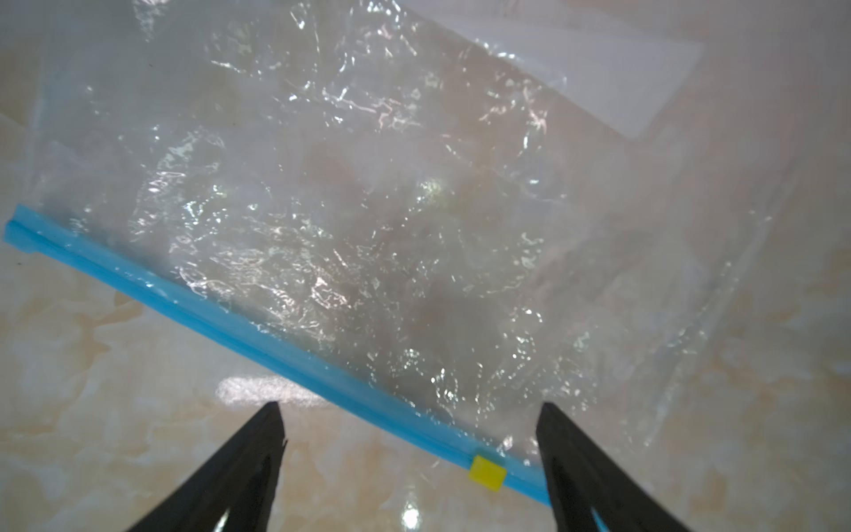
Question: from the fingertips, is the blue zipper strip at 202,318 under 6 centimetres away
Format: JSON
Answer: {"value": false}

